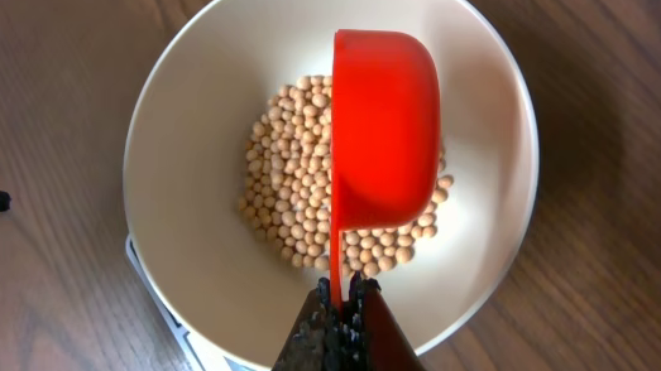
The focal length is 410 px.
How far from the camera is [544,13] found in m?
0.243

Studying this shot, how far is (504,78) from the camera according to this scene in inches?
5.86

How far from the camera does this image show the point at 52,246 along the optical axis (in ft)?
1.029

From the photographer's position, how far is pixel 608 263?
0.218m

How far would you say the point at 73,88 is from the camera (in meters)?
0.329

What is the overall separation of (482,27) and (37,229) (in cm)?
34.5

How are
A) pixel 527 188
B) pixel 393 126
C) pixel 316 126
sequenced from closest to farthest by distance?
pixel 393 126 → pixel 527 188 → pixel 316 126

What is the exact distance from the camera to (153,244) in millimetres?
178

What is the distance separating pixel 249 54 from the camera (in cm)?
20.7

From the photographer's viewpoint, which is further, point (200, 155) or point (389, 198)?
point (200, 155)

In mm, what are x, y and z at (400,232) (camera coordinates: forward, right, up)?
(207, 35, -24)

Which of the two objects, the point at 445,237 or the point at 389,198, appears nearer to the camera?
the point at 389,198

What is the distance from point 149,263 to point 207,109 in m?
0.081

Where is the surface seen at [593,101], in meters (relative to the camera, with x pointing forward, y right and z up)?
(0.230, 0.150, 0.048)

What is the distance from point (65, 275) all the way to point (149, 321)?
3.23 inches

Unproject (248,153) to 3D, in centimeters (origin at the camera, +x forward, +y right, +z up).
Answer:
(22.8, -4.6, 1.8)

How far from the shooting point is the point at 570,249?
0.732ft

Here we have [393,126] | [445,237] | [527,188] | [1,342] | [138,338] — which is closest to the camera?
[393,126]

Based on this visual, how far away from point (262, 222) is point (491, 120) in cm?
12.6

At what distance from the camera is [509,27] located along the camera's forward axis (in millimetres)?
247

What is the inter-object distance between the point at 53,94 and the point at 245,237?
238mm

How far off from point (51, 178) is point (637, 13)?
41.9 centimetres
